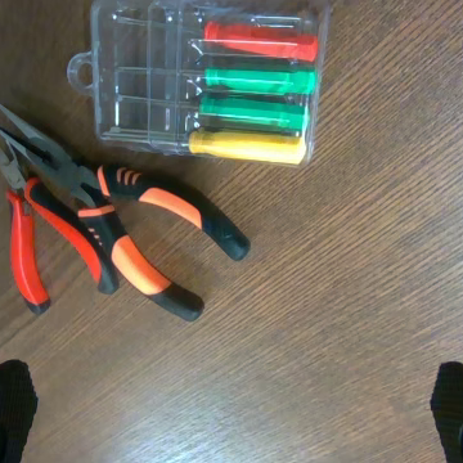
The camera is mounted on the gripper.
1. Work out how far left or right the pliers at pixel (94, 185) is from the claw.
77 mm to the left
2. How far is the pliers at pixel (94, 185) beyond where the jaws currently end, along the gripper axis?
about 148 mm
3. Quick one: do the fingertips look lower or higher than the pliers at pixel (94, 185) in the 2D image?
lower
